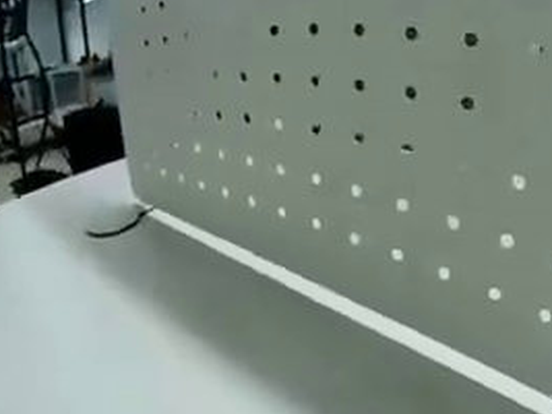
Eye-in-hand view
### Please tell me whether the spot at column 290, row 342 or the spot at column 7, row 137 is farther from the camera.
Comparing the spot at column 7, row 137 and the spot at column 290, row 342, the more distant object is the spot at column 7, row 137.

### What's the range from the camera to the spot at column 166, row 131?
Relative to the camera, the spot at column 166, row 131 sits at a depth of 31.7 cm.

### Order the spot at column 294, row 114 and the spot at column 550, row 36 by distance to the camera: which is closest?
Measured from the camera, the closer of the spot at column 294, row 114 and the spot at column 550, row 36 is the spot at column 550, row 36.

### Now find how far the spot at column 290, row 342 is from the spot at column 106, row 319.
The direct distance between the spot at column 106, row 319 and the spot at column 290, row 342 works out to 11.3 cm.

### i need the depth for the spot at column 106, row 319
Seen from the camera, the spot at column 106, row 319 lies at a depth of 24.3 cm.

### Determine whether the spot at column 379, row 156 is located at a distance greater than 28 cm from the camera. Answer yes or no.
no

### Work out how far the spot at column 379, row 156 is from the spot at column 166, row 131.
The spot at column 166, row 131 lies at a distance from the spot at column 379, row 156 of about 17.9 cm.

